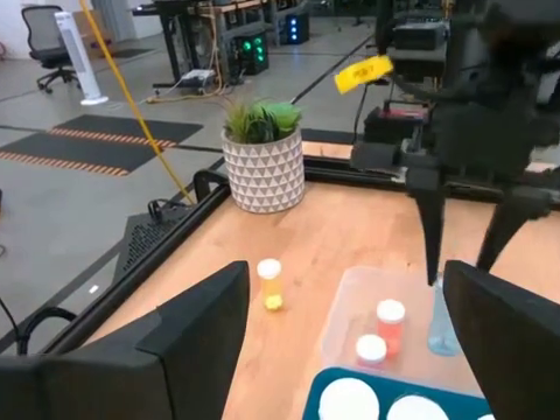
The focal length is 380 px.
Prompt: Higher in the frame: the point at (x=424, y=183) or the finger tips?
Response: the point at (x=424, y=183)

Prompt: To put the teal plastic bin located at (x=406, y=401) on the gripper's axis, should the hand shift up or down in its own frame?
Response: down

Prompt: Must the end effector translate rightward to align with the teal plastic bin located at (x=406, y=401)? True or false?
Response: true

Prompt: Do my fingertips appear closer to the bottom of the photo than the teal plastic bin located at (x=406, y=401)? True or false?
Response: false

